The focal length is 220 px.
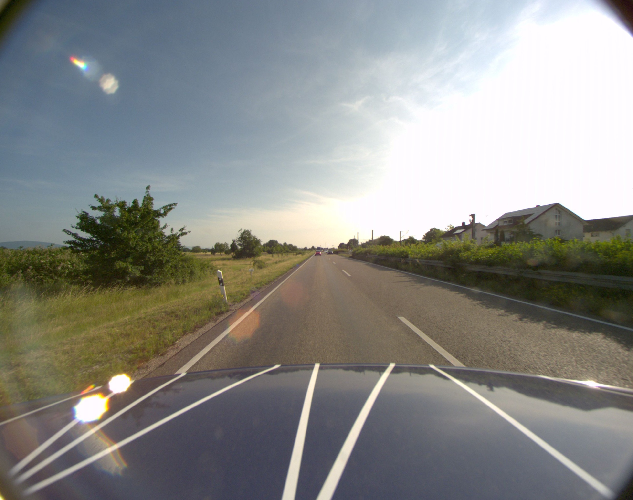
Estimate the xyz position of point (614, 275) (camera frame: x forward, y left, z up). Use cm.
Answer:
(500, -666, -50)

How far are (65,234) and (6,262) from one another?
7.85m

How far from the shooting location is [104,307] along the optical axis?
9.98 meters

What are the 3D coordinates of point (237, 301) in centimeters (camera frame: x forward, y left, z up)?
(791, 288, -173)

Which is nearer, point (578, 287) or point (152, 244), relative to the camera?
point (578, 287)

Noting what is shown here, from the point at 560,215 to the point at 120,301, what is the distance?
67150 millimetres

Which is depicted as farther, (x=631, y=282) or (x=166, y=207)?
(x=166, y=207)

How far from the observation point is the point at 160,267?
1387 centimetres

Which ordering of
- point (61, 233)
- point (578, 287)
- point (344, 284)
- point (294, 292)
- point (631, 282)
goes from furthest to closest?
point (61, 233) > point (344, 284) > point (294, 292) > point (578, 287) > point (631, 282)

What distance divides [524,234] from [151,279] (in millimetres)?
55689

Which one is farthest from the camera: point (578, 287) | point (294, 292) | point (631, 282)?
point (294, 292)

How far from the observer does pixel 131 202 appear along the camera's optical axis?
12.4 metres

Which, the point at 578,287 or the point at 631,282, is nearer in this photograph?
the point at 631,282

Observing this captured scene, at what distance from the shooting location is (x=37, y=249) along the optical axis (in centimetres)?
1684

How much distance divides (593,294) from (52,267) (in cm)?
2684

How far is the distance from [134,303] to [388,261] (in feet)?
56.7

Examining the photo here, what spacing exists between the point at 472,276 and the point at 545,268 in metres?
3.29

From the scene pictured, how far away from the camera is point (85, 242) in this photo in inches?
479

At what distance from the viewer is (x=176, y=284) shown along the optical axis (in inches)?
608

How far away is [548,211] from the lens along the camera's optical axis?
43.9m

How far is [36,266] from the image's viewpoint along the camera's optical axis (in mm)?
15444

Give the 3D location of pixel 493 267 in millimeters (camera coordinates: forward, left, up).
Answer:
(8135, -6431, -550)

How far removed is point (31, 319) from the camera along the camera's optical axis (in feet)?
24.9
